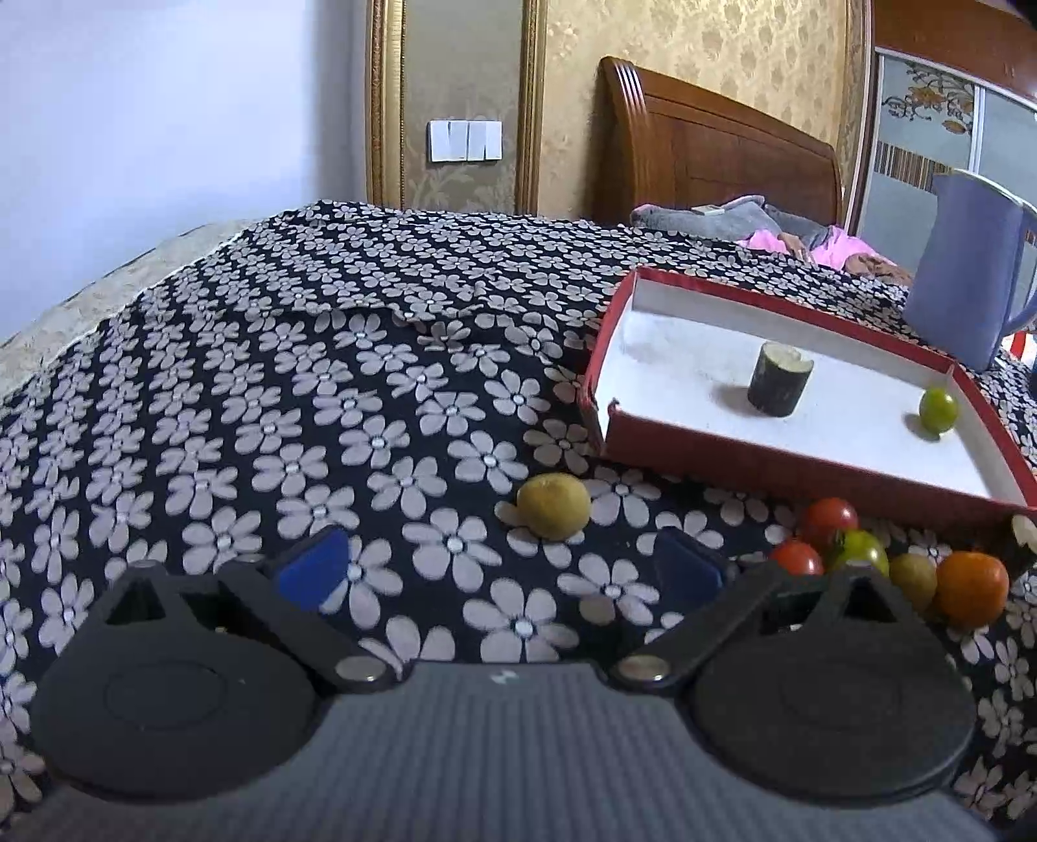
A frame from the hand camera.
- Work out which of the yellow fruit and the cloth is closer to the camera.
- The yellow fruit is closer to the camera.
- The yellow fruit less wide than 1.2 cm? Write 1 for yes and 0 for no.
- 0
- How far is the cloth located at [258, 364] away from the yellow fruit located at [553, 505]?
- roughly 21.7 cm
